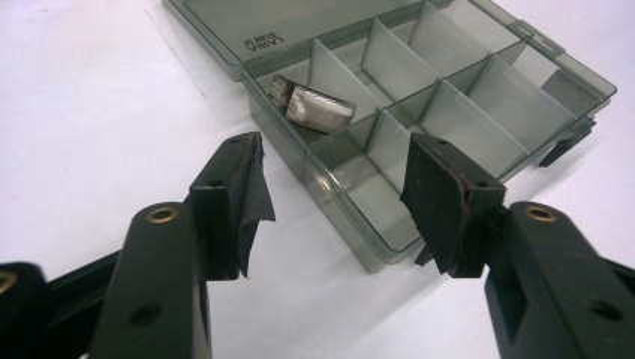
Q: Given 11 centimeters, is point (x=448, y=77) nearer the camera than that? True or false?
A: false
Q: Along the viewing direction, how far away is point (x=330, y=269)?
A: 17 centimeters
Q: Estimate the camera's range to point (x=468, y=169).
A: 9 centimeters
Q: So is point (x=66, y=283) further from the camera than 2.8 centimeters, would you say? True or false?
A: true
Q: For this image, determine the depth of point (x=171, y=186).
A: 18 centimeters
